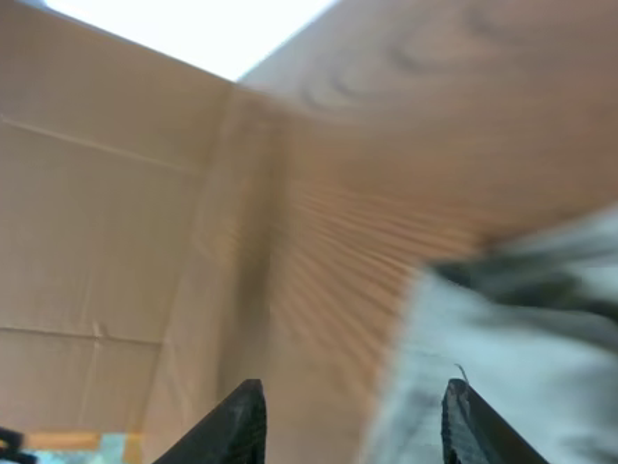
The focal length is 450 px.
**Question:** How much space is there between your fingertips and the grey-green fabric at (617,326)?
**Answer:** roughly 112 mm

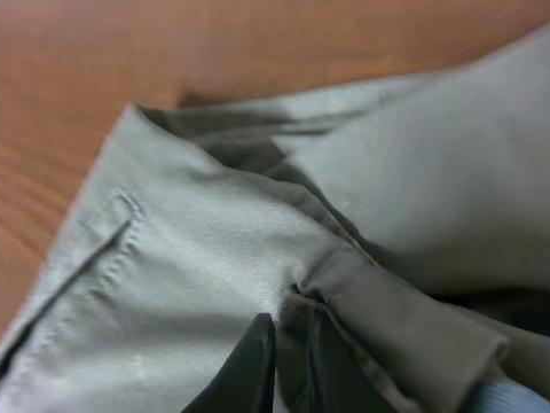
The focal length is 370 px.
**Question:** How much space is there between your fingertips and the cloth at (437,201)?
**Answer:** roughly 61 mm

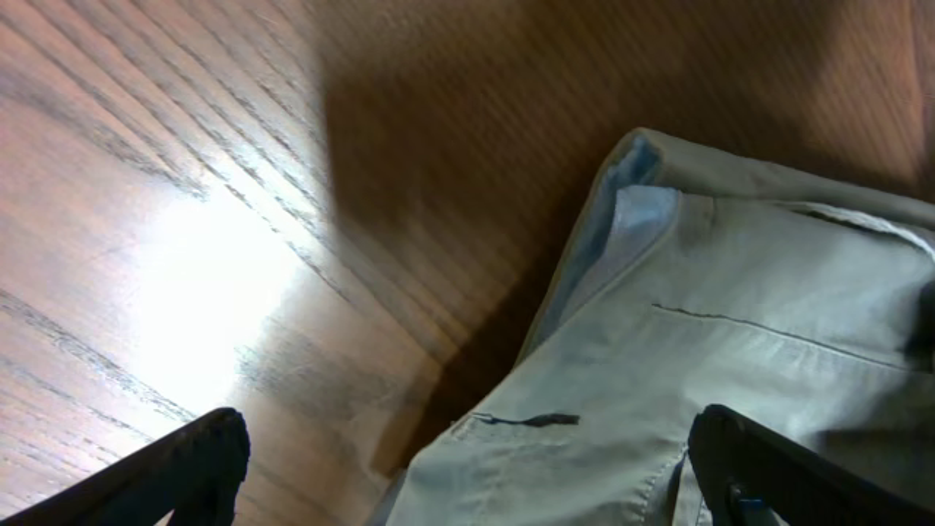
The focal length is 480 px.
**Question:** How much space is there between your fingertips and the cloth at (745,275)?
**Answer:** roughly 137 mm

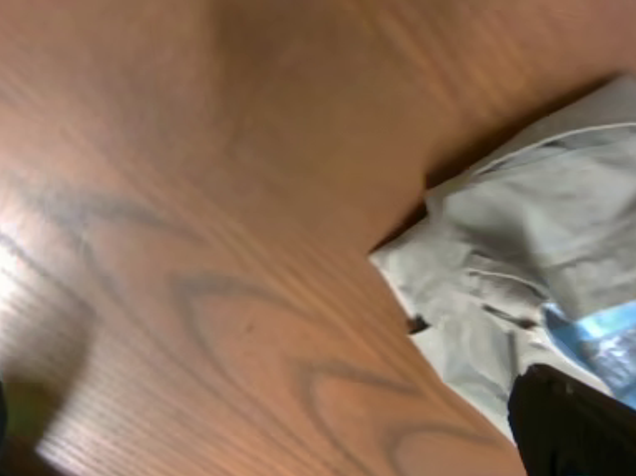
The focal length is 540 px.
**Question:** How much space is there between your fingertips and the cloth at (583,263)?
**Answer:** roughly 311 mm

